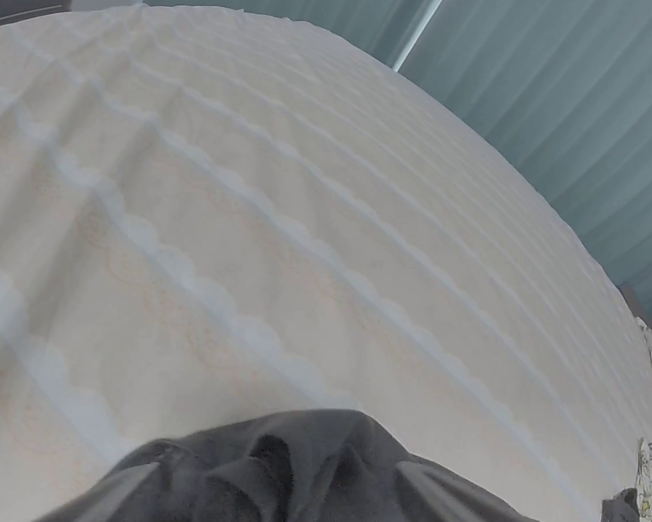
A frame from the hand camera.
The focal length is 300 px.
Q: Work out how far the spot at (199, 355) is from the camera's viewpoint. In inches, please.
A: 4.7in.
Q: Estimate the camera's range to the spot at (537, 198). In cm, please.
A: 83.8cm.
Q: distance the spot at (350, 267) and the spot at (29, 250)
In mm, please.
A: 184mm.
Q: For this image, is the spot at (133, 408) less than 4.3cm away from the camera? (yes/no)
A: No.
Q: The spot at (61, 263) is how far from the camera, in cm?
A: 10.8cm.
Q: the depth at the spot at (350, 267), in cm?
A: 20.1cm.
